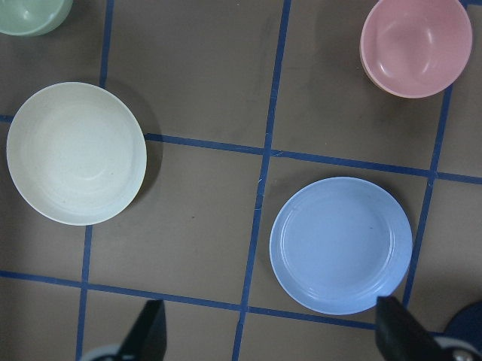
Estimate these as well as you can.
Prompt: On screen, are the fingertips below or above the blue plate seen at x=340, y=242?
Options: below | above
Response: below

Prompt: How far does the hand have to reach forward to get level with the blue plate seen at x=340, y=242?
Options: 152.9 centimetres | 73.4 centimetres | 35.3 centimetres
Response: 35.3 centimetres

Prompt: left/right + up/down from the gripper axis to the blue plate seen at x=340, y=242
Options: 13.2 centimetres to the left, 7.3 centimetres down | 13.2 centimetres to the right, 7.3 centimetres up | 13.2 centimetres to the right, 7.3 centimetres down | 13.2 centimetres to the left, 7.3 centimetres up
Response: 13.2 centimetres to the right, 7.3 centimetres down

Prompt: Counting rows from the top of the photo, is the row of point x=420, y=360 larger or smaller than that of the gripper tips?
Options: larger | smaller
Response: larger

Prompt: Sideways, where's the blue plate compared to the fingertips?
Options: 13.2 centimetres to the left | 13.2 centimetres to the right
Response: 13.2 centimetres to the right

